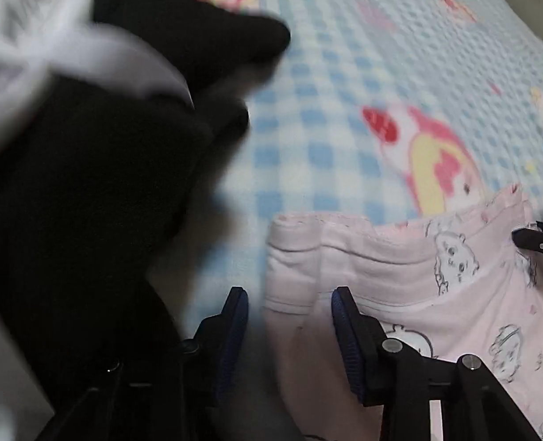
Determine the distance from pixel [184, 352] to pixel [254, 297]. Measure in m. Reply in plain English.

Around 0.043 m.

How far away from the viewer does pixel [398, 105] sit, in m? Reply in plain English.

The depth is 0.170 m.

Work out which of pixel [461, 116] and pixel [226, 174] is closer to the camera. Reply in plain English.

Pixel [226, 174], I think.

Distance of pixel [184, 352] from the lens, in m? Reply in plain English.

About 0.069 m.

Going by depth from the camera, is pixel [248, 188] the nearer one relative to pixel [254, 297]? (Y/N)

N.

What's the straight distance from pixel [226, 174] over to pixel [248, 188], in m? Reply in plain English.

Around 0.014 m.

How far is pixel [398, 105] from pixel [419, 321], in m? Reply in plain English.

Roughly 0.148 m in a straight line.

